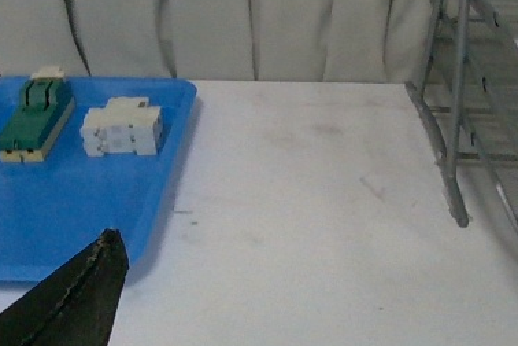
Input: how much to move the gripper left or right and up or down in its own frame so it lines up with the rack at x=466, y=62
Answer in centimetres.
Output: Right 16.0 centimetres, down 13.6 centimetres
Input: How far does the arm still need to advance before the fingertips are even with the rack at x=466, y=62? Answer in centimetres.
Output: 39.5 centimetres
